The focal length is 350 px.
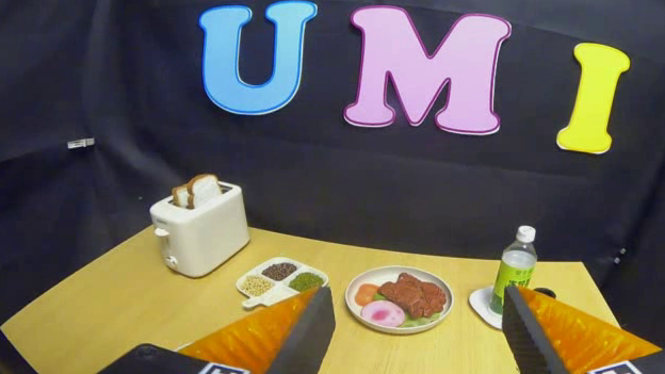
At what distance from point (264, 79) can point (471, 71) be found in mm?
483

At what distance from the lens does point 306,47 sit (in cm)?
74.2

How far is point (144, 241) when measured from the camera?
2.783 feet

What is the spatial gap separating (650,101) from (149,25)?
139.2 centimetres

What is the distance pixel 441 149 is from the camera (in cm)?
75.1

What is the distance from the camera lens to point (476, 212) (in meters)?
0.789

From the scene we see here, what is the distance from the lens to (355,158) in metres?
0.817

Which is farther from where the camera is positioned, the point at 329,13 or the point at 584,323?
the point at 329,13

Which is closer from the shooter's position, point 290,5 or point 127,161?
point 290,5

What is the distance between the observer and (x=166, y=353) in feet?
0.286

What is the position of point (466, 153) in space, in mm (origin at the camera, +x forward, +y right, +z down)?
(739, 298, -84)

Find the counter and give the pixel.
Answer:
(108, 314)

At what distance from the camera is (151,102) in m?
0.929

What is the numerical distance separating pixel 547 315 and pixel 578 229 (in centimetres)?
84.5

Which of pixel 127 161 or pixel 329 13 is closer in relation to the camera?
pixel 329 13

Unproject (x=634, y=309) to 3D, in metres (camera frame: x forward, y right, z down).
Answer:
(0.685, 0.844, 0.461)

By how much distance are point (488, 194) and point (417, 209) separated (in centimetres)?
17.8

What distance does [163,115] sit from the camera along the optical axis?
933mm
